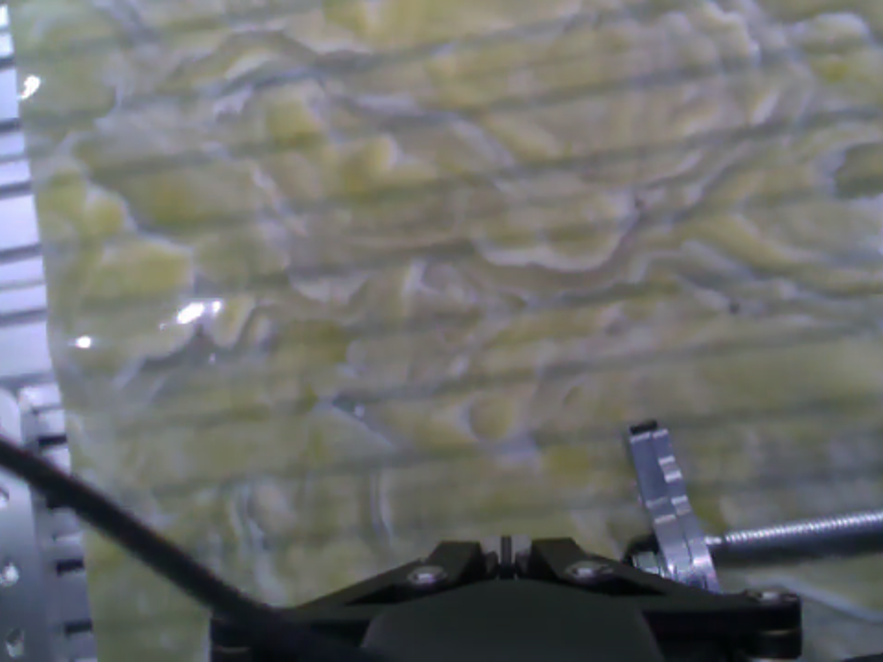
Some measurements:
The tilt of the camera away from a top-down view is 11 deg.
